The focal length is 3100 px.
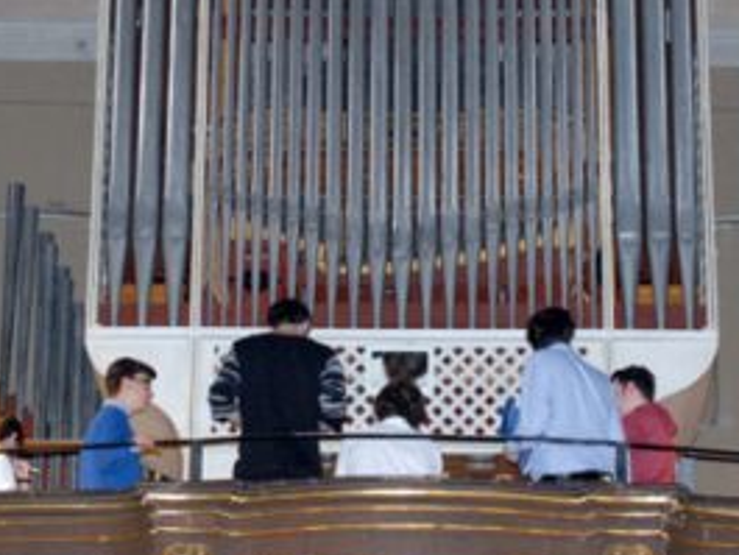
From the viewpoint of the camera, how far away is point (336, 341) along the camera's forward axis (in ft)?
42.1

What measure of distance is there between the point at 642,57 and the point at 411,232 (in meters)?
1.42

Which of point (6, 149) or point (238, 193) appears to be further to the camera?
point (6, 149)

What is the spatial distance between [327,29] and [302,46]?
0.49ft

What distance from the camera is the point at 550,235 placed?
13195 millimetres

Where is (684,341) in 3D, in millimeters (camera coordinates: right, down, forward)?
(1304, 266, 12798)

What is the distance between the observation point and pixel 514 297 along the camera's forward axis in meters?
13.1

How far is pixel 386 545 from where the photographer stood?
1044cm

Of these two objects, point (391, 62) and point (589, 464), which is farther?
point (391, 62)

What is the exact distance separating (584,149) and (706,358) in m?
1.17

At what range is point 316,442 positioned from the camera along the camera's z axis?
1089 cm

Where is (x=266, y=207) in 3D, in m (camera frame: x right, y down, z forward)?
(-0.44, -0.30, 13.28)

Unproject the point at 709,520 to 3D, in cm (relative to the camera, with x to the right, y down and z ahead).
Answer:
(117, 84, 1065)

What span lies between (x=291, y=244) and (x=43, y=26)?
3894mm

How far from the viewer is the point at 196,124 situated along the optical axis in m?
13.4

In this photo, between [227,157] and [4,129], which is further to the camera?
[4,129]

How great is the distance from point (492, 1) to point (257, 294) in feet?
6.05

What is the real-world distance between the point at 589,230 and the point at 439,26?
1337 mm

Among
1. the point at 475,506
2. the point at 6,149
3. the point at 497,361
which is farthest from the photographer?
the point at 6,149

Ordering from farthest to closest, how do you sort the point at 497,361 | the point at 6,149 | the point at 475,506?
the point at 6,149 → the point at 497,361 → the point at 475,506

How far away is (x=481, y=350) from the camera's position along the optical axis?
12865 mm

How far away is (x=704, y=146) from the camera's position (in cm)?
1346

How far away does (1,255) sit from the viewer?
16.0 m
